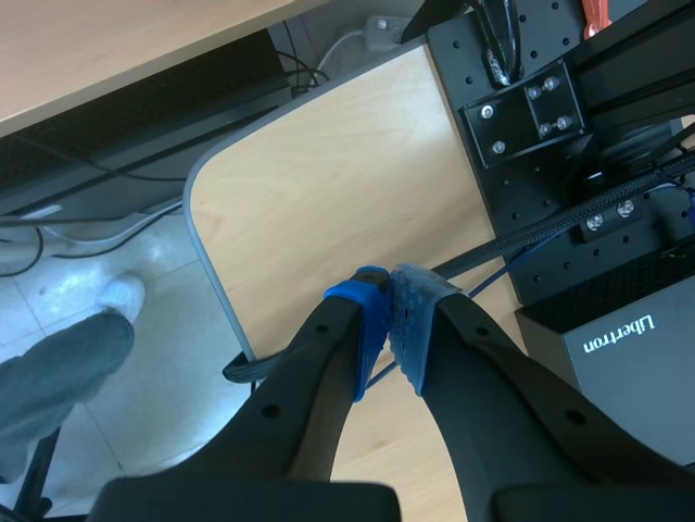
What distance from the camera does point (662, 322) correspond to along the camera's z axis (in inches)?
12.60

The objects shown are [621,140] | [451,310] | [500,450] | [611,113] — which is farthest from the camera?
[621,140]

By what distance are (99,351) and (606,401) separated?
0.851m

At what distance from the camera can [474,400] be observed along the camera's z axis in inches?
3.41

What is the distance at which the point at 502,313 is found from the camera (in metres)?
0.387

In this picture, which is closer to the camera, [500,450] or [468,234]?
[500,450]

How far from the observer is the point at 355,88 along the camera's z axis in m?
0.349

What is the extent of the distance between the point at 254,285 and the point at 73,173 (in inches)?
12.62

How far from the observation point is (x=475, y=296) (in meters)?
0.382

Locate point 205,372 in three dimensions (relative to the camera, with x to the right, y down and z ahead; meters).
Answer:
(-0.370, 0.263, 1.087)

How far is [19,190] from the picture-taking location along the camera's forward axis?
1.662 feet

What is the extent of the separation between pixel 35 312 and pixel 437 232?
1061 millimetres

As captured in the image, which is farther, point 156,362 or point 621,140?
point 156,362

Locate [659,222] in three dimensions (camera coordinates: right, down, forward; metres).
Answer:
(0.281, -0.043, 0.384)

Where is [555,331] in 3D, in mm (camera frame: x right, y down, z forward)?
(156, 47, 323)

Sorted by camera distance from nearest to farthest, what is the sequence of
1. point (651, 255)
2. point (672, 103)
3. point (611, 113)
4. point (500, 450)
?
point (500, 450) < point (672, 103) < point (611, 113) < point (651, 255)

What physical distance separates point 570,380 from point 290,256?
245 mm

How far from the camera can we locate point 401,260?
0.371m

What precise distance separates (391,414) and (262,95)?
15.54 inches

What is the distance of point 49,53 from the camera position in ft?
1.098

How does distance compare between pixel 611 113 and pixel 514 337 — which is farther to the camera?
pixel 514 337

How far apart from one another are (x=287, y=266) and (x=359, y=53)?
84.1 cm

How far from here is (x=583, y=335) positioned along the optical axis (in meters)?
0.315
